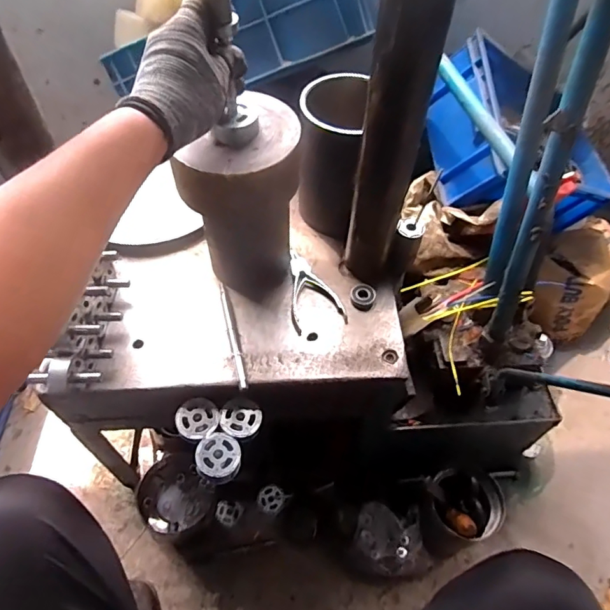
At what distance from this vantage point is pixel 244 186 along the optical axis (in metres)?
0.513

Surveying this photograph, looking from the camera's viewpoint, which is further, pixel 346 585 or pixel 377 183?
pixel 346 585

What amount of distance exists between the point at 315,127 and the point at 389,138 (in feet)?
0.477

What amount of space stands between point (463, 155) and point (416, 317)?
1.040 feet

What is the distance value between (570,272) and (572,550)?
21.72 inches

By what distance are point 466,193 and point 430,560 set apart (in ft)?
2.141

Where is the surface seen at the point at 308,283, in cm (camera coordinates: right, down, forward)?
(0.5, -3.0, 67.9)

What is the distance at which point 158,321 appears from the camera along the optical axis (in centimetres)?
70.7

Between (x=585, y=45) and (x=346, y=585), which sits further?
(x=346, y=585)

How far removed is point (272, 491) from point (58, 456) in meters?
0.436

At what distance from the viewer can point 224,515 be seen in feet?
3.009

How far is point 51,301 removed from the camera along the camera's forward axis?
31.8 centimetres

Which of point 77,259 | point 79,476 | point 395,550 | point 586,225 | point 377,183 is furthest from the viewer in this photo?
point 586,225

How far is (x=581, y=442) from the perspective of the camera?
3.330 ft

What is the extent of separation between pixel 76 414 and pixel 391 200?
49.0 centimetres

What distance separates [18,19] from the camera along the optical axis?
0.924 metres

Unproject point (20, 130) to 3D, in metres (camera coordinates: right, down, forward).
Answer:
(-0.283, -0.174, 0.482)

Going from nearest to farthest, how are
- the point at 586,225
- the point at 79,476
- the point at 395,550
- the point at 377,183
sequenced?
1. the point at 377,183
2. the point at 395,550
3. the point at 79,476
4. the point at 586,225

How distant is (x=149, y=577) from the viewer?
858 mm

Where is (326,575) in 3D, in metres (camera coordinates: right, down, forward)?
(0.038, 0.482, 0.862)

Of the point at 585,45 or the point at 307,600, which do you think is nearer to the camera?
the point at 585,45

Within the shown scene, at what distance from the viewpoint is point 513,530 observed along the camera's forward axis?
3.029ft

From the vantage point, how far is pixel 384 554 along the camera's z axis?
32.06 inches
